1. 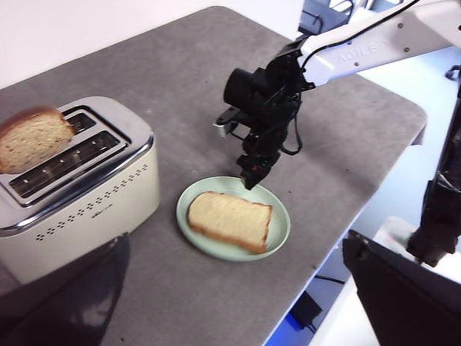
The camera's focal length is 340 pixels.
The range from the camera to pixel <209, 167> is 72 cm.
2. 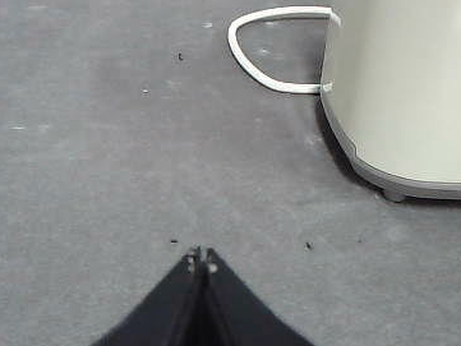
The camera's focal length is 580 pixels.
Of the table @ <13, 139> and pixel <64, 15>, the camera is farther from pixel <64, 15>.
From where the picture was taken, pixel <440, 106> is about 30 cm away.
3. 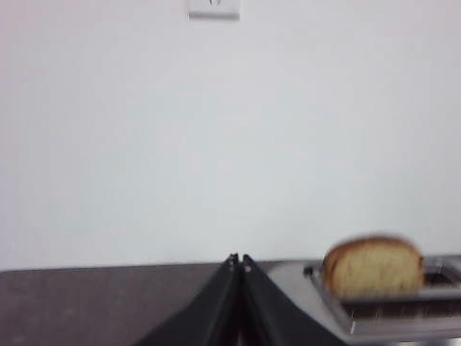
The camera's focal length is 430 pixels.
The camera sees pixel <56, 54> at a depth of 75 cm.
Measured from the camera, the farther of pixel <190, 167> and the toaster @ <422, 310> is pixel <190, 167>.
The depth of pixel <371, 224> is 90 cm.
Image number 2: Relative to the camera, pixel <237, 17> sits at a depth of 61 cm.
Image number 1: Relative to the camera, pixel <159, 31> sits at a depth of 106 cm.
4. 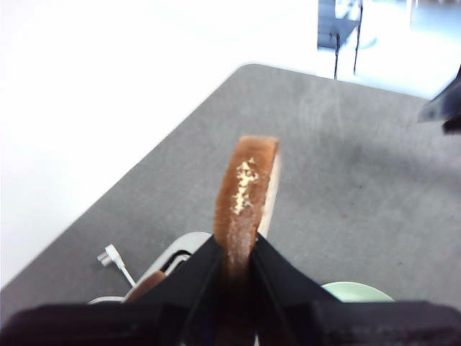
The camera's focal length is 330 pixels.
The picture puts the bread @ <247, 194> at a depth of 11 cm.
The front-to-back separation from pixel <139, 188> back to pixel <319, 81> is 20 cm.
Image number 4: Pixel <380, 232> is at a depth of 65 cm.
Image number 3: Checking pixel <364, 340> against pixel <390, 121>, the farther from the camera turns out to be pixel <390, 121>.
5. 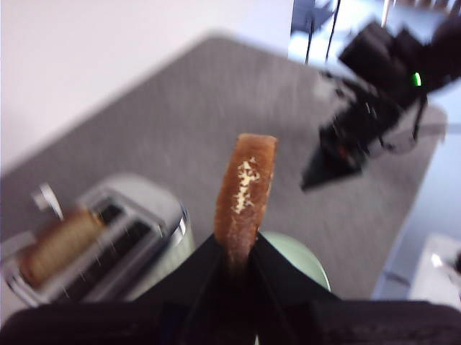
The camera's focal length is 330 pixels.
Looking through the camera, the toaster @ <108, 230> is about 43 cm away.
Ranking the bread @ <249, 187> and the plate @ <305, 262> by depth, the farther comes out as the plate.
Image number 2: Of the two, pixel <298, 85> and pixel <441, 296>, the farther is pixel <298, 85>.
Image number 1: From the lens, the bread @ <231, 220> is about 60 cm away.
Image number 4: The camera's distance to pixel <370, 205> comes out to 69 cm.
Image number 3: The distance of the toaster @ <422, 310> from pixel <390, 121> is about 52 cm.
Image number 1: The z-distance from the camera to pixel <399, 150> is 81 cm.
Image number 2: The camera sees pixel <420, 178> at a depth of 33 cm.
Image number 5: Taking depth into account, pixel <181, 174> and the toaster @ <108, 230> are 30 cm apart.
